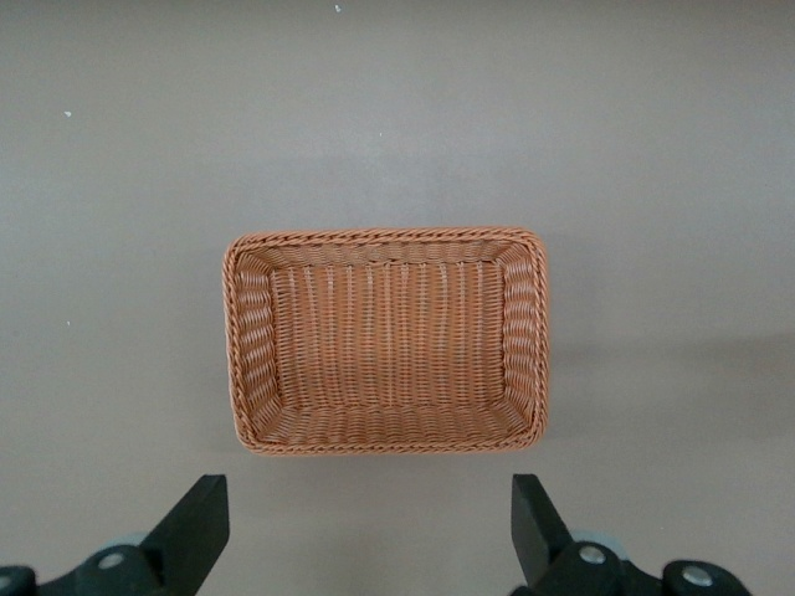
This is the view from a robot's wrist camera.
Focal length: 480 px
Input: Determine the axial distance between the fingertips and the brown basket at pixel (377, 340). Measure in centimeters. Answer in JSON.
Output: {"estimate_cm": 40.8}
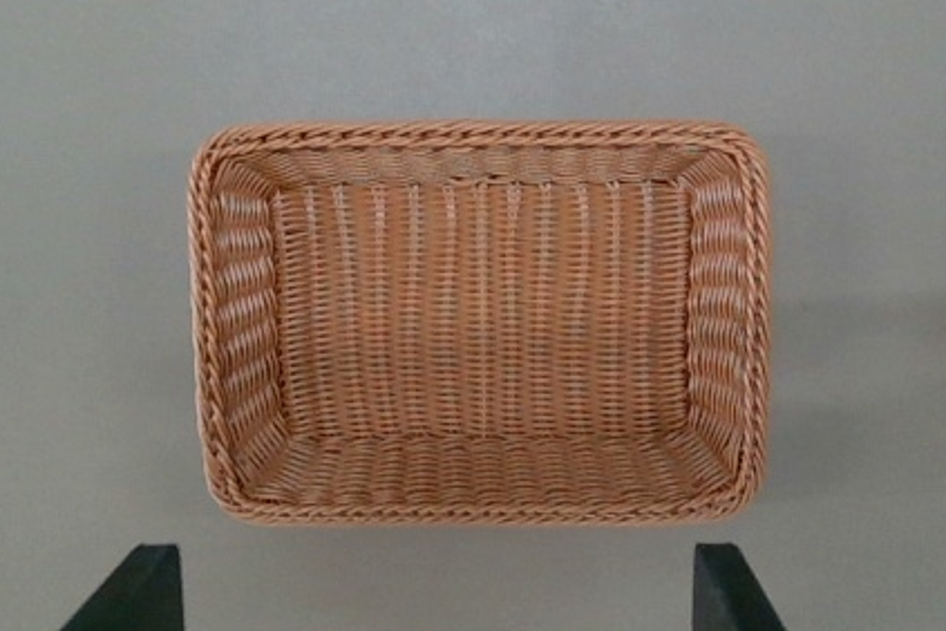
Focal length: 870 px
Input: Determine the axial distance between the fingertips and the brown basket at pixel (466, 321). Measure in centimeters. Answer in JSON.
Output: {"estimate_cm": 40.9}
